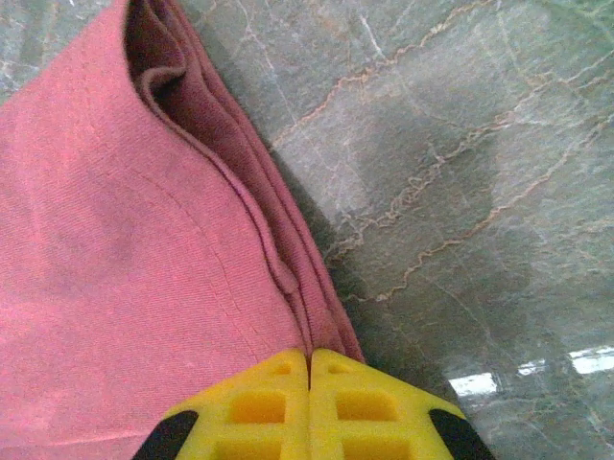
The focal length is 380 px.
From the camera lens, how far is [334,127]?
92 millimetres

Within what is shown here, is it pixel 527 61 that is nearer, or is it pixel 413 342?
pixel 527 61

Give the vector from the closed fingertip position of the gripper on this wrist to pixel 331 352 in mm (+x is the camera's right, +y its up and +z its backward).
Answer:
(4, 6, 6)

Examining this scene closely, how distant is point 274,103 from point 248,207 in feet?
0.090

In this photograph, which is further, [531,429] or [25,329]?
[25,329]

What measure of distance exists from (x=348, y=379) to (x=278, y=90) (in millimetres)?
69

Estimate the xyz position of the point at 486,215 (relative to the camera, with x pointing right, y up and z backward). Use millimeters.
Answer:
(41, 3, -87)

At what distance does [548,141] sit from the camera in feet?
0.262

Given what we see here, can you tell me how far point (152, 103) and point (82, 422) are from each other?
0.385 ft

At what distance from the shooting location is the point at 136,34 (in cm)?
8.9

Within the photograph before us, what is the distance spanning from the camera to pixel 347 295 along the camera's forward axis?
0.101m

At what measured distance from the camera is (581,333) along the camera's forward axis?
86mm

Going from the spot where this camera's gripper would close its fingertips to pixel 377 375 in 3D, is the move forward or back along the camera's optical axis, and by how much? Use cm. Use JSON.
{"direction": "back", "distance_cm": 1.8}

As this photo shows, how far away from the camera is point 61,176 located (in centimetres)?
9.8

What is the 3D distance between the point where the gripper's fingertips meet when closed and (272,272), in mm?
26

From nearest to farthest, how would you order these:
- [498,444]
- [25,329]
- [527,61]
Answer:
[527,61]
[498,444]
[25,329]

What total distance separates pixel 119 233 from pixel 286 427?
73 millimetres

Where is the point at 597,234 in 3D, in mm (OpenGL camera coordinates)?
(62, -2, -81)

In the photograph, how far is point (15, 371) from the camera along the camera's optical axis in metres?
0.137

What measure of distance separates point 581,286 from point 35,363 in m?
0.171

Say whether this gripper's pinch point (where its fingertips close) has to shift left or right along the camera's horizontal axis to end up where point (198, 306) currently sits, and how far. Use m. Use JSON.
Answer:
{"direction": "left", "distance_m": 0.032}

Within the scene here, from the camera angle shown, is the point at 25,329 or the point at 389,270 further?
the point at 25,329

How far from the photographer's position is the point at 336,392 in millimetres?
69

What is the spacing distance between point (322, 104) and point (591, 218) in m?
0.065

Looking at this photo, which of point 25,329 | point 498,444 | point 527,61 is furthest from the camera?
point 25,329

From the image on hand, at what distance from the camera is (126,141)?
0.290 feet

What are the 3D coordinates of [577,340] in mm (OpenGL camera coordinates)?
(62, -27, -87)
